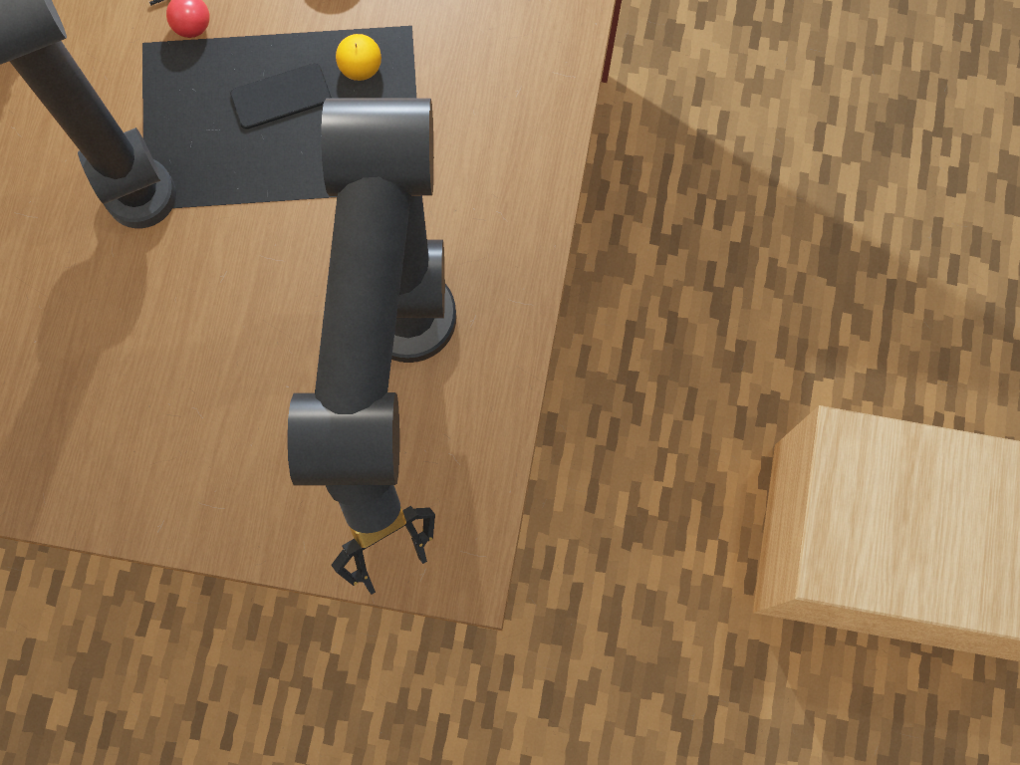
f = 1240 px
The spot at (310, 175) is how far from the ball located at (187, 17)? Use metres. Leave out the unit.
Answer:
0.31
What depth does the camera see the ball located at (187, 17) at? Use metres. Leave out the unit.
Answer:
1.93
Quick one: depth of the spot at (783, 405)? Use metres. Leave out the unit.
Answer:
2.75
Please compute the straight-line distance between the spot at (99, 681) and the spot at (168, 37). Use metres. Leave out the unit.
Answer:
1.35
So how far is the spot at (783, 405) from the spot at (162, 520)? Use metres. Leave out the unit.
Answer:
1.46
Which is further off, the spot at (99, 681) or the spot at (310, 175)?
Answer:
spot at (99, 681)
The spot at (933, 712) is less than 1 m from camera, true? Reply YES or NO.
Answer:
NO
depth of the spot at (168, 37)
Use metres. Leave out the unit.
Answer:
1.99
